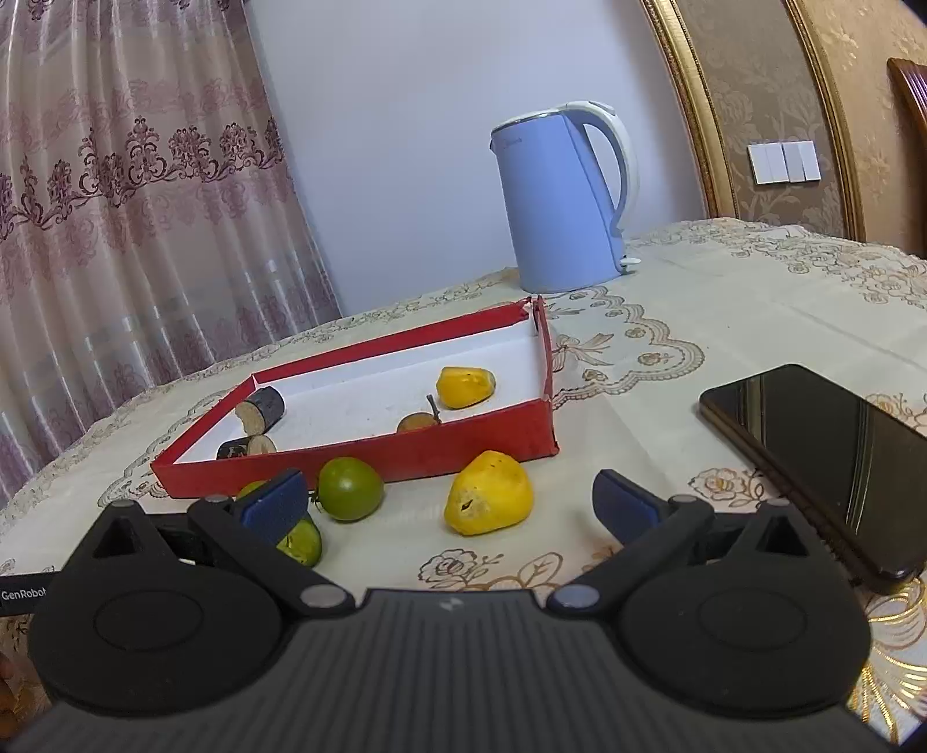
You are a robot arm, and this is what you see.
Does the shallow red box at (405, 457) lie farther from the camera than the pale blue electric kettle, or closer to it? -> closer
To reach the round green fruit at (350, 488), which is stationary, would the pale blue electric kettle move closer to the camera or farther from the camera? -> closer
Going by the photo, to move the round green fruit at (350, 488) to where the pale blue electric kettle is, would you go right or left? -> right
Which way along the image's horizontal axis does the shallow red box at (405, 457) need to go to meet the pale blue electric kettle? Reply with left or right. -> right
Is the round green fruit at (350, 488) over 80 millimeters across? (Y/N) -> N
